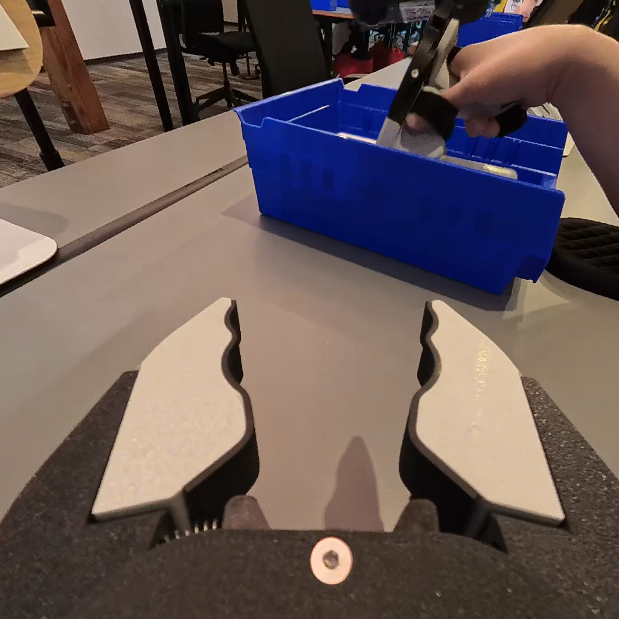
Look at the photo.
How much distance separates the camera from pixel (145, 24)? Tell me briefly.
Roughly 157.7 cm.
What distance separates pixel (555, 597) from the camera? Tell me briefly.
It's roughly 4.2 cm from the lens.
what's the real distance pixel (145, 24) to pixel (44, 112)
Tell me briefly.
Straight line: 202.4 cm.
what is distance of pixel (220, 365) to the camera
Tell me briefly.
I'd say 9.3 cm.
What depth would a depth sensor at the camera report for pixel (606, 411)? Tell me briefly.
Its depth is about 21.2 cm.
